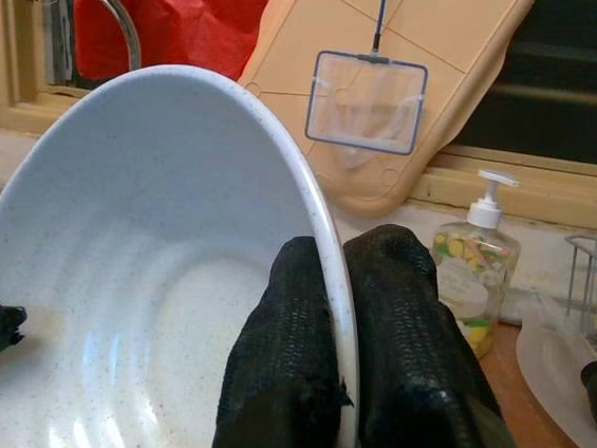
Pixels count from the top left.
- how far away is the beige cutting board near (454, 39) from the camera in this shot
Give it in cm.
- 47.8cm
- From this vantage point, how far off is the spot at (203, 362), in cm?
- 15.0cm
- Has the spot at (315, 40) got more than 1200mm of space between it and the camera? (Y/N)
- N
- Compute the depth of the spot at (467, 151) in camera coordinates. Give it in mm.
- 548mm
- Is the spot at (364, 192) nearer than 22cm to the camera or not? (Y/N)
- N
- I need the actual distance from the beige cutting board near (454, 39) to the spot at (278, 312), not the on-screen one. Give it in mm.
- 506mm
